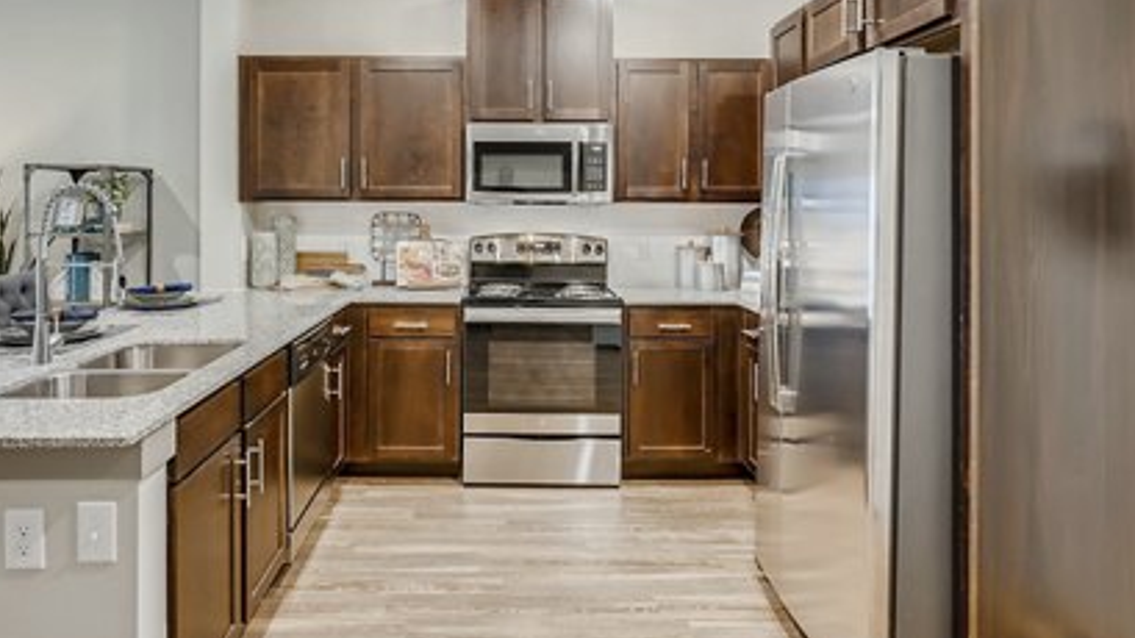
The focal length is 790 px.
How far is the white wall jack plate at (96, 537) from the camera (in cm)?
172.7
